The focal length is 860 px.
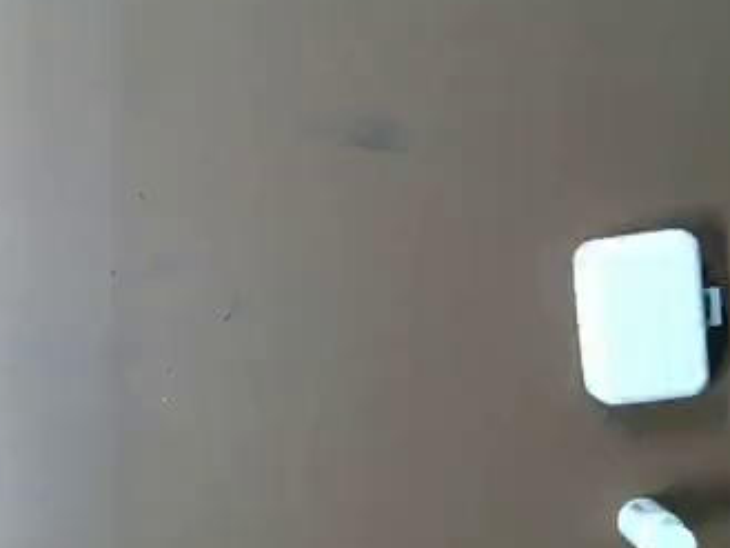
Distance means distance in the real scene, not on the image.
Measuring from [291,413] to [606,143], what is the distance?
276mm

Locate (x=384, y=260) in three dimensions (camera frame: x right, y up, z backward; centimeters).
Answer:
(1.2, 0.8, -58.9)

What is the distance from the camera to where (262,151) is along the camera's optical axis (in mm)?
583

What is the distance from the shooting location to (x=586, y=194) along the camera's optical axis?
1.954 feet

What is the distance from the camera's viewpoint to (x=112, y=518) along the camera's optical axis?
1.909 ft

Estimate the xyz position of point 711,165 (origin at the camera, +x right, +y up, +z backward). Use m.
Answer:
(0.224, 0.069, -0.600)

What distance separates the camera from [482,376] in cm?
59.4

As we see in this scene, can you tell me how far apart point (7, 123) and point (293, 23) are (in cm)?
20.4

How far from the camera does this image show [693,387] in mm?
566

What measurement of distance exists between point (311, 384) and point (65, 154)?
230 mm

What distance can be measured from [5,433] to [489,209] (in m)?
0.369

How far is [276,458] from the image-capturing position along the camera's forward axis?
0.588m

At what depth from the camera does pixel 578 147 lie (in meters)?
0.595

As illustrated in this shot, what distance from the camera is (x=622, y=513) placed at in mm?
598

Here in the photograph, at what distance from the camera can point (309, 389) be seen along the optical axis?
1.929 feet

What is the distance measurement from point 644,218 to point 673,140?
0.053 metres

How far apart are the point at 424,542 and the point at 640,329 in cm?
20.3

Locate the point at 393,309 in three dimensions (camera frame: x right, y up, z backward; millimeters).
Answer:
(18, -25, -590)
